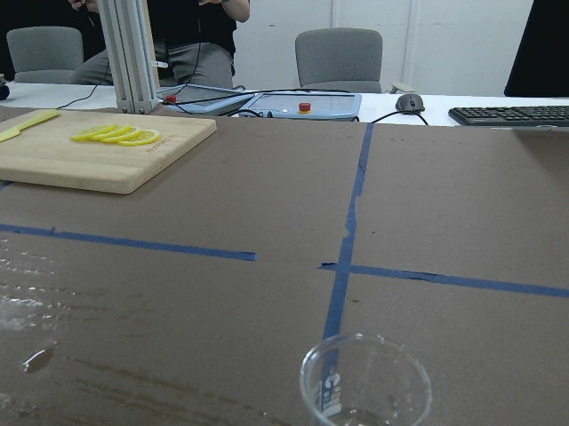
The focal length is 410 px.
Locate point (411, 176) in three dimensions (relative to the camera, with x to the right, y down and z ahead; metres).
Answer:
(0.145, -0.041, 0.475)

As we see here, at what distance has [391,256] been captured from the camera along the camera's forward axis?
333 millimetres

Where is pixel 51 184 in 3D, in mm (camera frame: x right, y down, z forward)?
(-263, -31, 461)

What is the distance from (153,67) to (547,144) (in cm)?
62.3

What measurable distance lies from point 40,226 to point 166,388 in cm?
24.4

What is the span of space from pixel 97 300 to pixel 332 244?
18.6cm

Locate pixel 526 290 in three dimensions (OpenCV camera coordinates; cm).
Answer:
(17.3, 5.7, 29.4)

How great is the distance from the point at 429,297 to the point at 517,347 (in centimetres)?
6.1

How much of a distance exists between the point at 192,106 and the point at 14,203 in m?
0.703

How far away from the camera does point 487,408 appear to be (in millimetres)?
212

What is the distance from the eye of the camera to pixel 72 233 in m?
0.373

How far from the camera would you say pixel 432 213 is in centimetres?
39.7

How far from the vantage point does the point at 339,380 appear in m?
0.229

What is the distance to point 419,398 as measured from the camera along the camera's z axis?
21.8cm

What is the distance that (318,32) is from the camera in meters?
1.973

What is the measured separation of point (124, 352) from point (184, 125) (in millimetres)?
421

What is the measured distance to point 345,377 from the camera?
0.231m

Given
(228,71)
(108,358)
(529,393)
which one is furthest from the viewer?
(228,71)

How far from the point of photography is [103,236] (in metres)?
0.368

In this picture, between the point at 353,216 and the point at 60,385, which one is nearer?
the point at 60,385

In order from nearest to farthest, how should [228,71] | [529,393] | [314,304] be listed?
[529,393], [314,304], [228,71]

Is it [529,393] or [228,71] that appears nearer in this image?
[529,393]
